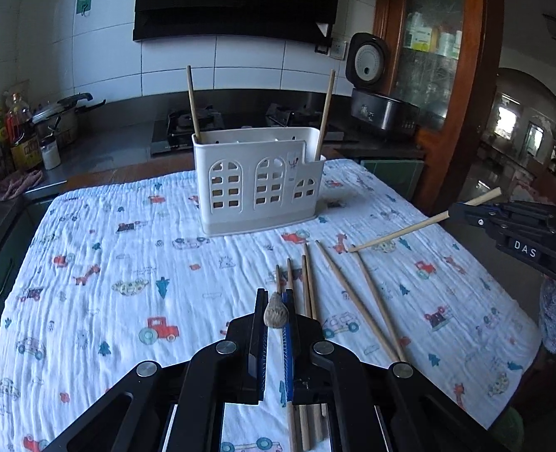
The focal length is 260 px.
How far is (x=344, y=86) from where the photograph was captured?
49.77 inches

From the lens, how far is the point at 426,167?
1.064 meters

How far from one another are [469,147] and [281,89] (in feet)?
3.226

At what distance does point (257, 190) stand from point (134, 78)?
0.974 meters

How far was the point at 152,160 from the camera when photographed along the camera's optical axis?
2.098 ft

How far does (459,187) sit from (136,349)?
4.781ft

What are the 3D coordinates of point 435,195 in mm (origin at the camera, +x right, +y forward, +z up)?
(749, 1052, 149)

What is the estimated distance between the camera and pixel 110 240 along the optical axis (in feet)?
1.141

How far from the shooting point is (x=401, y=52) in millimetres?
1036

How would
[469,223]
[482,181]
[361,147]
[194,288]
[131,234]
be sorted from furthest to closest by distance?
[482,181]
[361,147]
[131,234]
[194,288]
[469,223]

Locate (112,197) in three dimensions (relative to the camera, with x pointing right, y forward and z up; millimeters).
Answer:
(-340, 449, 61)

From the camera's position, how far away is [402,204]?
1.734 ft

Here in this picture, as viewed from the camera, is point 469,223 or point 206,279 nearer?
point 469,223

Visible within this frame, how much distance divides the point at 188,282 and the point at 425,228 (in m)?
0.437

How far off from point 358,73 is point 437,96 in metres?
0.413

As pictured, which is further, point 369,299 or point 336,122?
point 336,122

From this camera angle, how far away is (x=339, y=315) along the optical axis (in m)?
0.283

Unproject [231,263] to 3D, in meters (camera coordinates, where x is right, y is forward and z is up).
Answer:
(-0.062, 0.336, -0.049)

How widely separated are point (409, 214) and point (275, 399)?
0.452 meters

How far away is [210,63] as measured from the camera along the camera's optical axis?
95.8cm

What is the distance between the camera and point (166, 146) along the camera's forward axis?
717mm

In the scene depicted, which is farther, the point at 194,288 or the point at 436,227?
the point at 436,227

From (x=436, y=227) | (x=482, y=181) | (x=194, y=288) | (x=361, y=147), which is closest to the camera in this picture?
(x=194, y=288)
